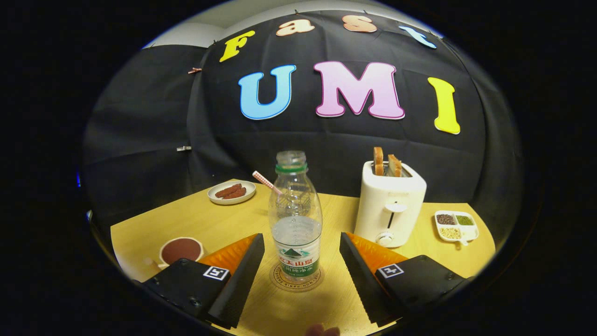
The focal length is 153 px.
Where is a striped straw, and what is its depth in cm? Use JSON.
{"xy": [265, 182], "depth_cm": 32.2}
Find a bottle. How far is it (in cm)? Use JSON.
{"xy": [296, 219], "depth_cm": 12.7}
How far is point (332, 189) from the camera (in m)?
0.613
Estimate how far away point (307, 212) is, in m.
0.130
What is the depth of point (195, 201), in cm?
48.9
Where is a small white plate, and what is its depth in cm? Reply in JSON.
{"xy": [218, 199], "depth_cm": 46.2}
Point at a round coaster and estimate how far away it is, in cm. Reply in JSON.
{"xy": [297, 286], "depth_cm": 16.2}
